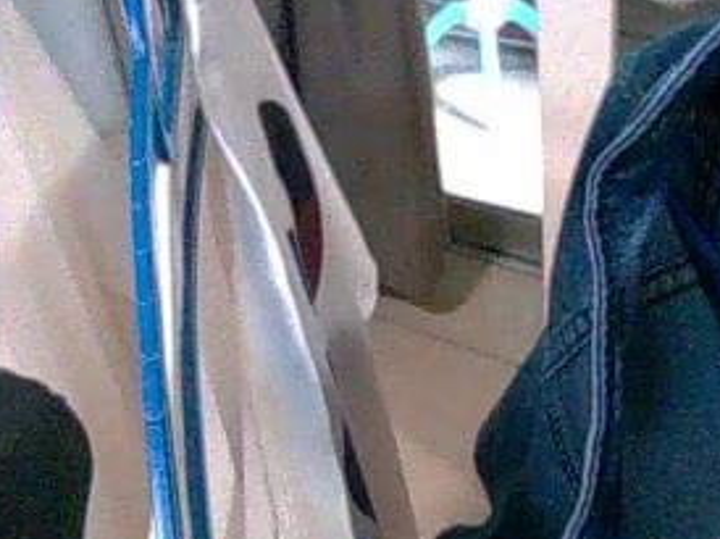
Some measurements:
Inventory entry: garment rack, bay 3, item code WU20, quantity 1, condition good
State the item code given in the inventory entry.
The item code is WU20.
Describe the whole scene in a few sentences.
Dark blue fabric with a light trim line fills the right side, while bright blue and darker strips run down the left next to a pale, slotted panel. Behind them are a beige tiled floor and a brownish upright surface. A bright white area with a turquoise shape is visible near the top.
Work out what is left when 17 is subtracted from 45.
Subtracting 17 from 45 leaves 28.
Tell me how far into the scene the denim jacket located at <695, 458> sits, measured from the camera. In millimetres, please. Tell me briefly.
The denim jacket located at <695, 458> sits 260mm from the camera.
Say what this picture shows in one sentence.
A blurry close-up shows a dark blue garment with pale piping on the right, and a pale panel with slots beside blue strips on the left, above a beige tiled floor.
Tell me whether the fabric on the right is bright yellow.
No, the fabric on the right is dark blue.
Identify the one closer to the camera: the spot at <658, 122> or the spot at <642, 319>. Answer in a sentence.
Of the two, the spot at <658, 122> and the spot at <642, 319>, the one nearest the camera is the spot at <658, 122>.
